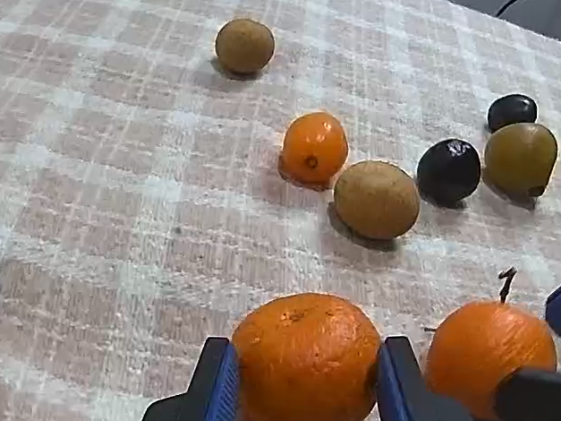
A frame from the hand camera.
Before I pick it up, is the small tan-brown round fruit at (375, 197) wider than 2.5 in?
no
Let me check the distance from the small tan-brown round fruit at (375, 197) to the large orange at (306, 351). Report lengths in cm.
7.2 cm
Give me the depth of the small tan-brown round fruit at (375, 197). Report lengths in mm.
180 mm
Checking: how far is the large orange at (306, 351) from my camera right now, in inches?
4.8 in
